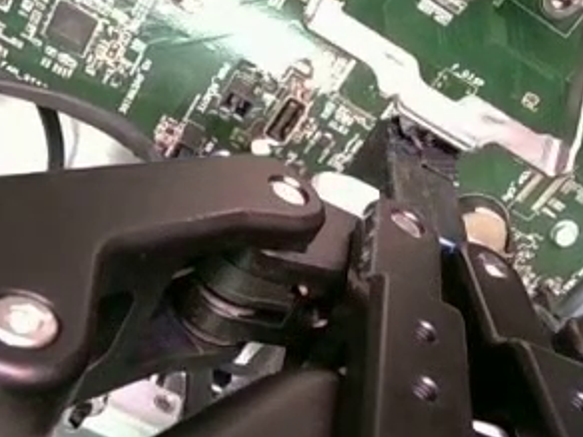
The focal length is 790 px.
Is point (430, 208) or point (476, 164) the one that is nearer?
point (430, 208)

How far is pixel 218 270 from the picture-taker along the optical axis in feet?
0.37

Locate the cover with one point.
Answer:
(464, 98)

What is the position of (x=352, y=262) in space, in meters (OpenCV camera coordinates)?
(0.009, 0.007, 0.117)

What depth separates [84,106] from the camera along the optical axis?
21.2 centimetres

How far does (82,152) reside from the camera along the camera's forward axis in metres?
0.24

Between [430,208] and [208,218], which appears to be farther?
[430,208]

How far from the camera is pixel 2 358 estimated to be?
0.07 metres

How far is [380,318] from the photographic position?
0.304 ft

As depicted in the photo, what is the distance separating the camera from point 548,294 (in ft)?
0.78

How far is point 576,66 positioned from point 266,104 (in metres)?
0.08

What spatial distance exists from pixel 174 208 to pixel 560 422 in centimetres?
5.2

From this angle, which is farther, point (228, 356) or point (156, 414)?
point (156, 414)

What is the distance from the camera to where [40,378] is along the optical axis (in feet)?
0.22

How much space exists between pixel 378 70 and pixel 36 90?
90 millimetres

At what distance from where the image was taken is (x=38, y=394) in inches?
2.69

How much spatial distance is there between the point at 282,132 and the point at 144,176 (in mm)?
105

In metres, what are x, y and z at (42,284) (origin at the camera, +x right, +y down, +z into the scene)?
(-0.023, 0.006, 0.077)
